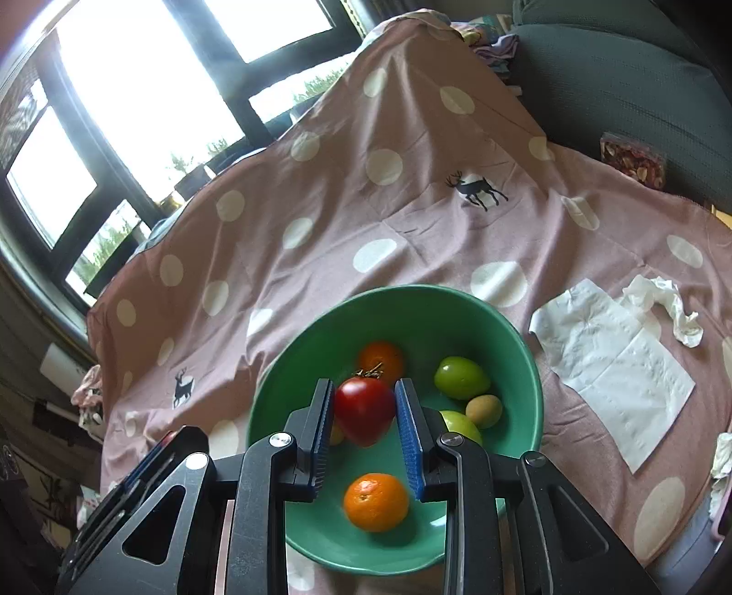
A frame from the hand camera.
### how far is point (190, 208) from point (192, 151) in real life
A. 45.9 cm B. 75.2 cm
B. 75.2 cm

### does point (350, 321) sit closer to the lens than point (457, 130) does
A. Yes B. No
A. Yes

### dist point (382, 213) to point (457, 130)?
A. 43.6 cm B. 20.0 cm
B. 20.0 cm

### depth of point (515, 367)
A. 9.6 cm B. 3.6 cm C. 15.7 cm D. 5.9 cm
C. 15.7 cm

### What is the depth value of point (185, 177)?
A. 97.4 cm B. 137.2 cm C. 193.2 cm D. 272.1 cm
A. 97.4 cm

### Work out how far point (190, 208) is from the camera's viewpoint.
A. 50.0 cm B. 99.3 cm
A. 50.0 cm

### Check which of point (382, 213) and point (192, 151) is farther from the camera.
A. point (192, 151) B. point (382, 213)
A. point (192, 151)

